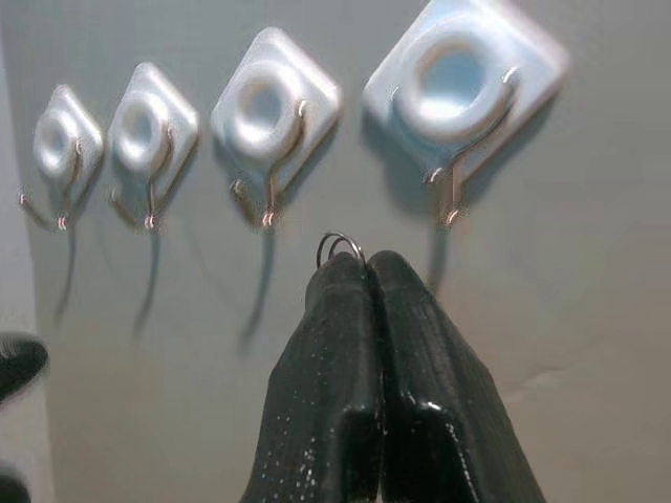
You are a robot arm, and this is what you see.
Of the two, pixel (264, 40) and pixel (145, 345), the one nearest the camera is pixel (264, 40).
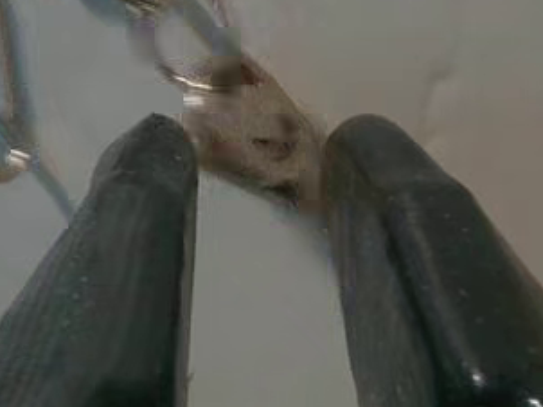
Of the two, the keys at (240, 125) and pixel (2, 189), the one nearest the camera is the keys at (240, 125).
